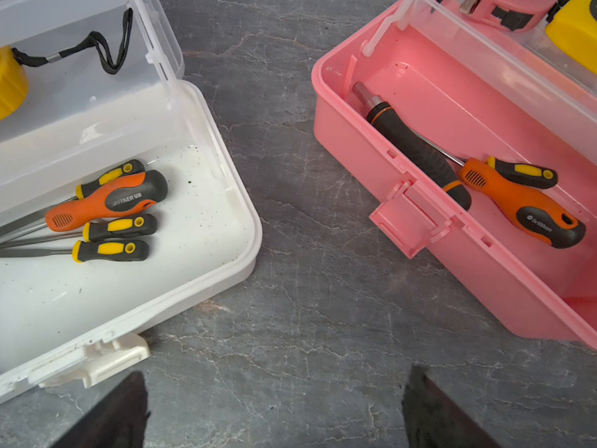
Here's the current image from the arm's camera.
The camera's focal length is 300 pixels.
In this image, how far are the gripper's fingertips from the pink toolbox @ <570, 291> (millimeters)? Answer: 287 mm
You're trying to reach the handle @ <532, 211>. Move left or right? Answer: right
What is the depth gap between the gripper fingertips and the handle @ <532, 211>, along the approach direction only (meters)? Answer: 0.165 m
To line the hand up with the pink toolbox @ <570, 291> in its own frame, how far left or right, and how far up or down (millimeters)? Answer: right 245 mm and down 67 mm
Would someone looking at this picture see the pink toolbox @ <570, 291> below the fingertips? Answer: no
